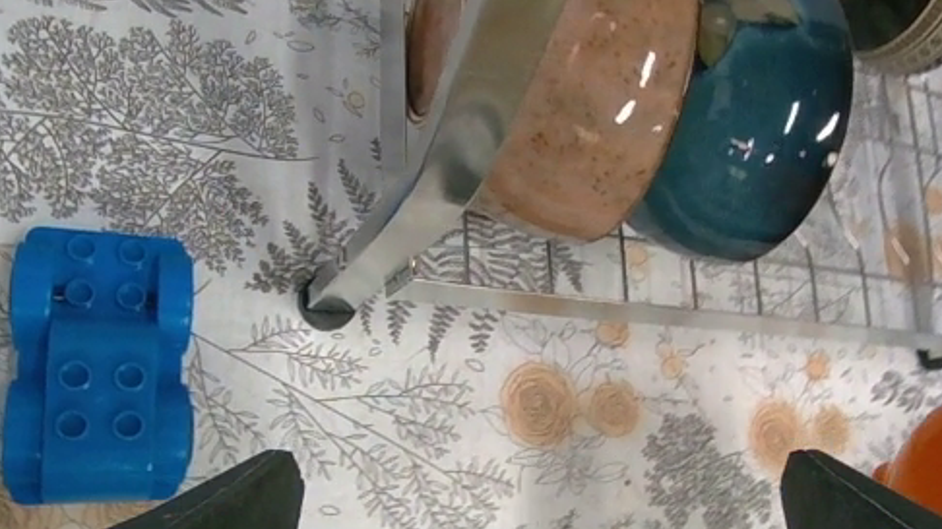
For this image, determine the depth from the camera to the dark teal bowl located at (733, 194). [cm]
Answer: Roughly 30.3cm.
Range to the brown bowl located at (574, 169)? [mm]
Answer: Approximately 264mm.
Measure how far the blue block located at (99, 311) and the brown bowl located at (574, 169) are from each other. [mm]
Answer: ~172mm
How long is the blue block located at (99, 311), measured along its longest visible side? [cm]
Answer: Roughly 9.3cm at its longest.
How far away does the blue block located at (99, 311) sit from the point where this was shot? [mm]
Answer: 288mm, roughly.
